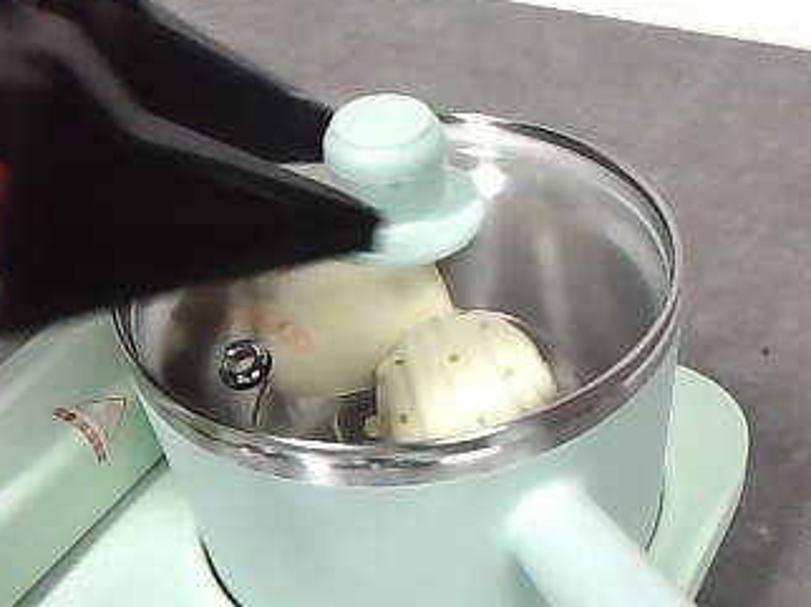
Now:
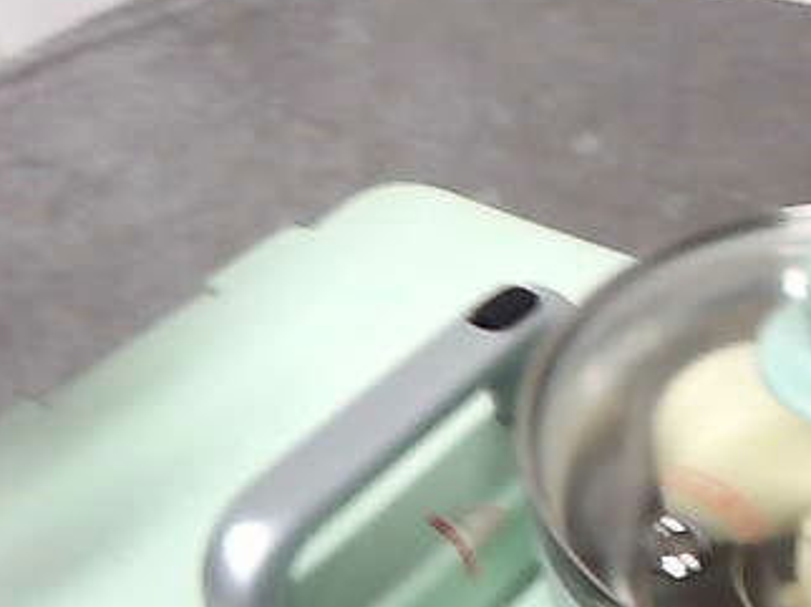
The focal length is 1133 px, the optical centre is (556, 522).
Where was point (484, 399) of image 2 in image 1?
hidden
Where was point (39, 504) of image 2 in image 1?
out of view
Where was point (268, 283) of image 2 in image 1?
out of view
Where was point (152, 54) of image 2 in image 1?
out of view
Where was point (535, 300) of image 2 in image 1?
hidden
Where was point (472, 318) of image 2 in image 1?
hidden
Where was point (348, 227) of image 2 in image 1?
out of view
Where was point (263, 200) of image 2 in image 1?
out of view
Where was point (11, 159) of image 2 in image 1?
out of view
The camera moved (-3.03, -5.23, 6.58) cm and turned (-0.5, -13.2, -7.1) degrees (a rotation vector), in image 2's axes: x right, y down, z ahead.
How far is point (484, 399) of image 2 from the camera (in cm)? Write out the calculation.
Match in image 1: hidden, so can't triangulate
Depth ≈ 33.8 cm
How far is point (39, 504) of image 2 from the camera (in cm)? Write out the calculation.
Match in image 1: out of view, so can't triangulate
Depth ≈ 34.7 cm
